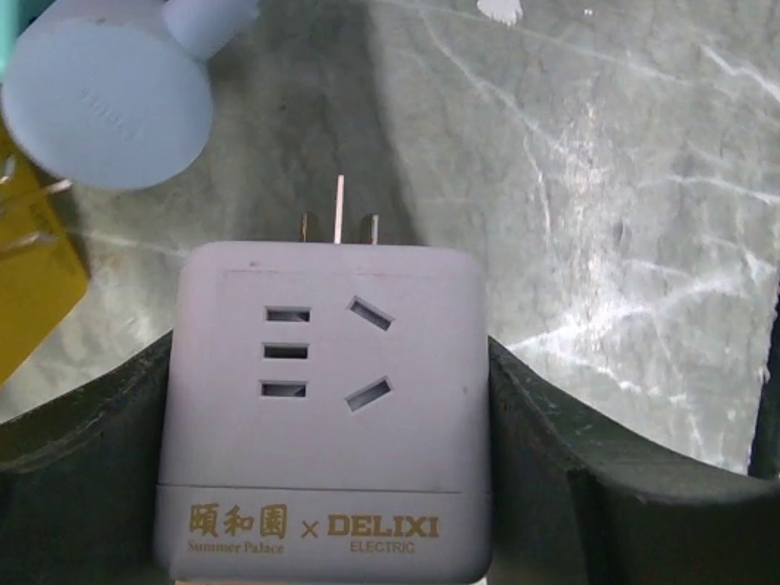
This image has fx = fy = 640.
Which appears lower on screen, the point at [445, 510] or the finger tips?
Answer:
The point at [445, 510].
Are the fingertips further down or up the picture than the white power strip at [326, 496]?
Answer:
Up.
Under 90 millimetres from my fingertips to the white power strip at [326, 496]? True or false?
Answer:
True.
